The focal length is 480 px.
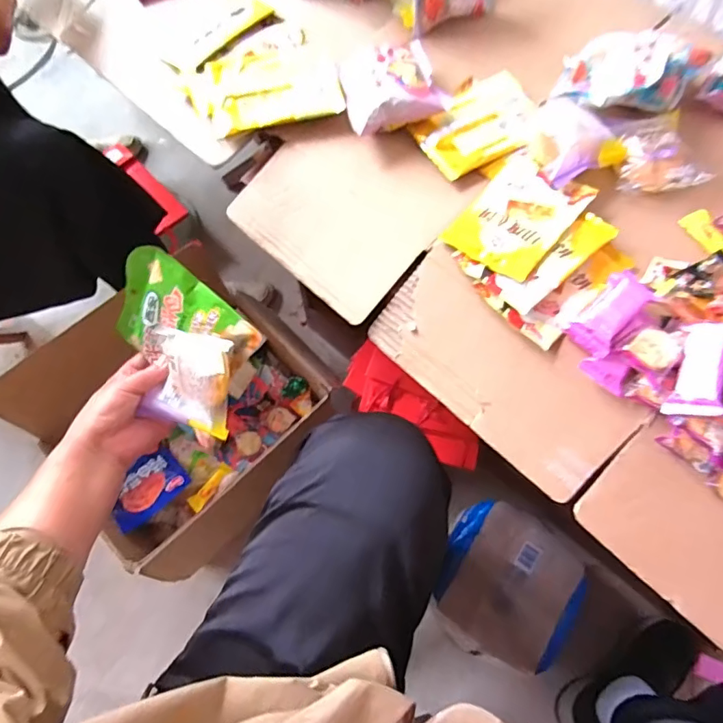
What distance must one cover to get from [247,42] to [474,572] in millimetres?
806

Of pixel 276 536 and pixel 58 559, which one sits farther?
pixel 276 536

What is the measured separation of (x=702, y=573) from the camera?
467 millimetres

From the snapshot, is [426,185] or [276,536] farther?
[426,185]

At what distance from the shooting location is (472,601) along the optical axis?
73.6cm

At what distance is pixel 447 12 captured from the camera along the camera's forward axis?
62.8 cm

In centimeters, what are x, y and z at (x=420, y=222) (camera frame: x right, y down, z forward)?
(6.7, -16.0, 55.6)

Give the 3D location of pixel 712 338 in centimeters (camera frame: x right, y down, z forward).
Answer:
(33.0, -2.2, 45.5)

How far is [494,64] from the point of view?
631mm

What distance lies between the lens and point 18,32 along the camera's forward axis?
1.26 metres

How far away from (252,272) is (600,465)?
0.83 meters

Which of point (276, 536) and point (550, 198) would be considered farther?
point (550, 198)

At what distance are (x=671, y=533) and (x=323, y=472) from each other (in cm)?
34.7

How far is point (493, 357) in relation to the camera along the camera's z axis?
0.51m

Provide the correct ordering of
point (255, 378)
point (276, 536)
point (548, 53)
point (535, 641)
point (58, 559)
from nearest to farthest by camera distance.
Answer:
1. point (58, 559)
2. point (276, 536)
3. point (548, 53)
4. point (535, 641)
5. point (255, 378)

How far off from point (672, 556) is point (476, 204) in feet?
1.35

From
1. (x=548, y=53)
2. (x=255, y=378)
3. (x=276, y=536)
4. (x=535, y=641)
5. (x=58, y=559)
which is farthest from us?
(x=255, y=378)

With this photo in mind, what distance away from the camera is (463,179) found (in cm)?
56.2

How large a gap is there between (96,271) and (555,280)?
69.2cm

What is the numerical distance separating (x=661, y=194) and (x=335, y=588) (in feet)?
1.80

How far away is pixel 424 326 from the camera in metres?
0.53

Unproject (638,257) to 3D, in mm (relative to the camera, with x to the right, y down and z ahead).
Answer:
(303, -113, 529)

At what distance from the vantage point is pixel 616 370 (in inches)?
18.72
